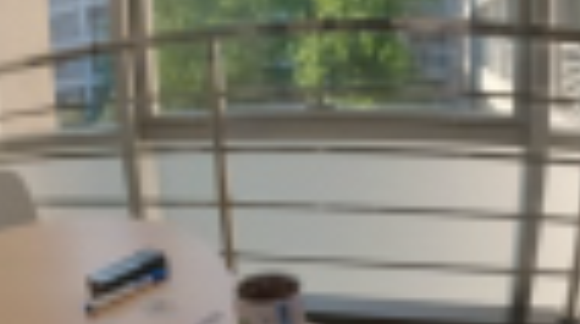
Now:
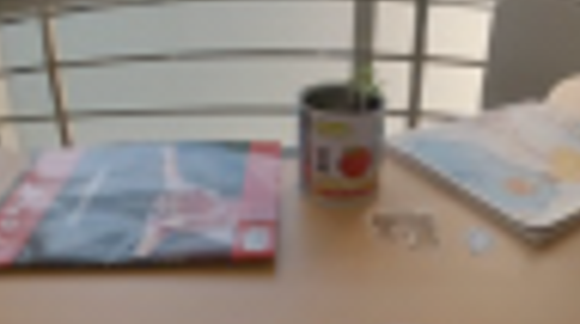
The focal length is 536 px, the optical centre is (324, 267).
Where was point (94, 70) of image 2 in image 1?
[270, 212]
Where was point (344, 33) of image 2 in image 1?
[517, 195]
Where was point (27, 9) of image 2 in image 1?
[198, 140]
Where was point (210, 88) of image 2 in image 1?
[385, 242]
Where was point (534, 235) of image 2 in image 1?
out of view
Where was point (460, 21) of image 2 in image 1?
out of view
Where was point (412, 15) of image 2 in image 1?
out of view
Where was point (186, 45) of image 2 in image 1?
[364, 198]
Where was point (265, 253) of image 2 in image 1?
out of view
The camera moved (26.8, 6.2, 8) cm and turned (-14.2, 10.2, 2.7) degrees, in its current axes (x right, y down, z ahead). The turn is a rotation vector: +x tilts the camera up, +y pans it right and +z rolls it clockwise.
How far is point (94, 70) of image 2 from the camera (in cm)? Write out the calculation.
Same point in image 1: (270, 212)
Lens distortion: too large to triangulate
Depth by eye ≈ 172.6 cm
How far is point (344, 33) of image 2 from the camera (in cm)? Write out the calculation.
Same point in image 1: (517, 195)
Lens distortion: too large to triangulate
Depth by eye ≈ 168.1 cm
